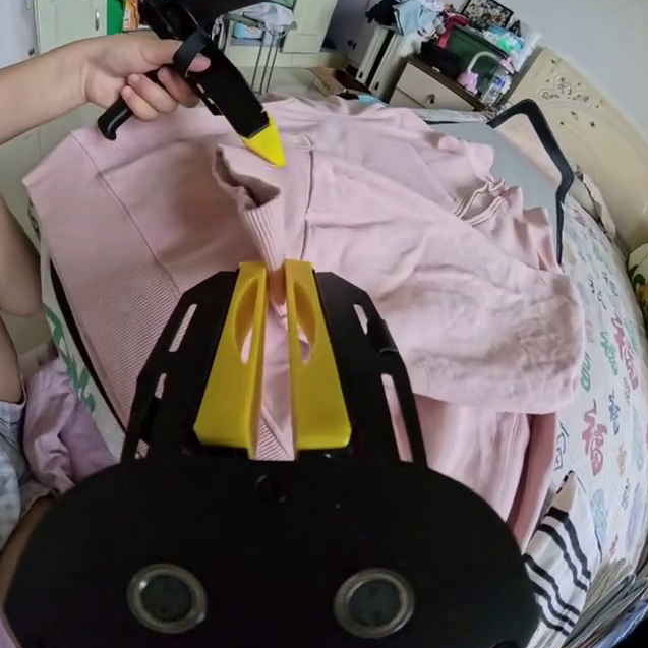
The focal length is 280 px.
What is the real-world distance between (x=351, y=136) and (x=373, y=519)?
0.50m

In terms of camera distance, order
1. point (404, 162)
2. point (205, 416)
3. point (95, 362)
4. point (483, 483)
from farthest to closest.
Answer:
point (404, 162), point (483, 483), point (95, 362), point (205, 416)

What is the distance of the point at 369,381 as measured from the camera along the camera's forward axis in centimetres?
7.7

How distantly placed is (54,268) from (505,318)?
483 millimetres

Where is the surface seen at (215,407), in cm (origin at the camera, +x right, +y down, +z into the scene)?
(-2.6, 2.1, 6.6)

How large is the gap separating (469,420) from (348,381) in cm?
22.7

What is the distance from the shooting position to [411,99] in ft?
4.80

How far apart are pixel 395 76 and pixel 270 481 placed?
2271mm

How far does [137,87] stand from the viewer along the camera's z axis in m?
0.15

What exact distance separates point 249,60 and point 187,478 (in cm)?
256.2

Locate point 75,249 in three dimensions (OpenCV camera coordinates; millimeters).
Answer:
(-206, -54, 174)

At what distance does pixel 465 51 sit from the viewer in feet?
3.86

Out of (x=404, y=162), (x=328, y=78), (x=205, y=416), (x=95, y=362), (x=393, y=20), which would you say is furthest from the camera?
(x=328, y=78)

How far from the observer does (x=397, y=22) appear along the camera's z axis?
1133mm

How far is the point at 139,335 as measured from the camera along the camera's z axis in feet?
0.57

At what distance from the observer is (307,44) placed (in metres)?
1.64

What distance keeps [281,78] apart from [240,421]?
2.39m

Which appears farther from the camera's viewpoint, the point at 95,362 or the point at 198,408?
the point at 95,362

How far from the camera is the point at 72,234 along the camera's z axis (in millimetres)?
176

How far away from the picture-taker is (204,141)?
24.8cm

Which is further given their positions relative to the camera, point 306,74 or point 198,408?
point 306,74

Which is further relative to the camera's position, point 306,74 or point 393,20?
point 306,74

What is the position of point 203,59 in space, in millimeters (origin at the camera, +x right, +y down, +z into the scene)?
(-82, -189, 135)
